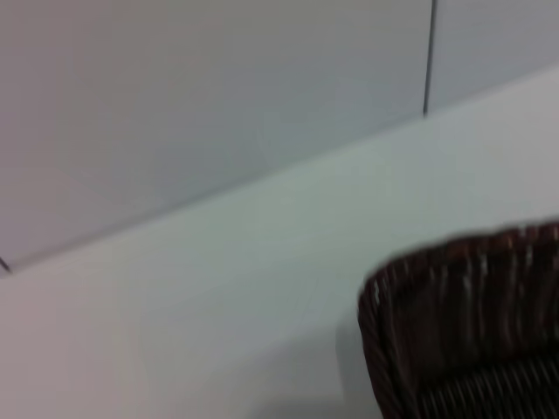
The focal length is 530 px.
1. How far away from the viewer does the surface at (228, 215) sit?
About 56 centimetres.
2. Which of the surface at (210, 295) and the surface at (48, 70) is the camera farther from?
The surface at (210, 295).
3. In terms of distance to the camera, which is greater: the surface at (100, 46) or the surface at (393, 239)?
The surface at (393, 239).
